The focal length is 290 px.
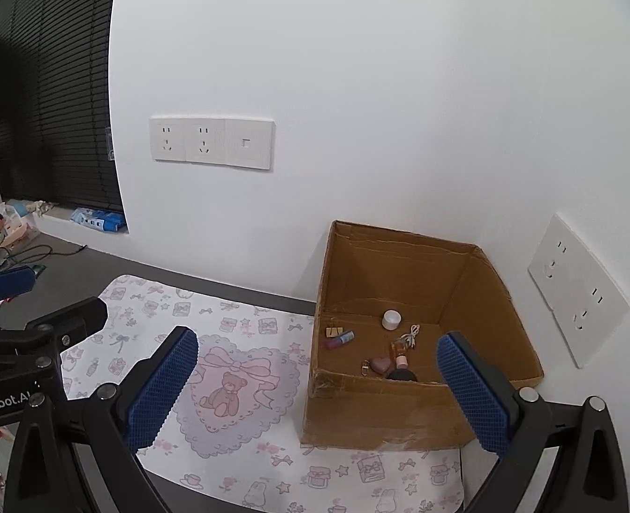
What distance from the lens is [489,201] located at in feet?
1.461

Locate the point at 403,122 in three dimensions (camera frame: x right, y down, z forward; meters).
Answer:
(0.138, -0.208, 0.402)

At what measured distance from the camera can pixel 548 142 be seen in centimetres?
27.5

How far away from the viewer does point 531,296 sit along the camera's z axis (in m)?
0.305

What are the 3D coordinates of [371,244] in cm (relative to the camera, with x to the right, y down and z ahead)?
(10.1, -2.0, 50.6)

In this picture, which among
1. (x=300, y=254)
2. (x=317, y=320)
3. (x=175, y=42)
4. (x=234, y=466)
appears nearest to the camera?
(x=317, y=320)

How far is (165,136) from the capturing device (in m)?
0.466

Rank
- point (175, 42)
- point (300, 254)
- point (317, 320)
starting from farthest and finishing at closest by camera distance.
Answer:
point (300, 254), point (175, 42), point (317, 320)

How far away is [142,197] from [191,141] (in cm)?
20.3

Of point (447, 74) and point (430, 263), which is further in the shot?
point (430, 263)

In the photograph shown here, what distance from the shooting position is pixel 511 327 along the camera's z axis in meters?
0.332

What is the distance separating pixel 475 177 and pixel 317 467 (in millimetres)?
529

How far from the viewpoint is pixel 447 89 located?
357 mm

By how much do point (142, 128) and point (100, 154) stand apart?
0.742ft

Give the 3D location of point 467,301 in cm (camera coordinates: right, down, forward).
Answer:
(28.2, 8.5, 48.0)

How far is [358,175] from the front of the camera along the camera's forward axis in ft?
1.531

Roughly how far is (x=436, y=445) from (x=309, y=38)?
0.654 m

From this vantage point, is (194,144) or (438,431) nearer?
(438,431)

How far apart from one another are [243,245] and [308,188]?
192 millimetres

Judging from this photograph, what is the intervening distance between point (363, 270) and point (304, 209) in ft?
0.516

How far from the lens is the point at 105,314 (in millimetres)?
127

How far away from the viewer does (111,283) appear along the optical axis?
1.965ft

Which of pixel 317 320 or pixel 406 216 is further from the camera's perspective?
pixel 406 216
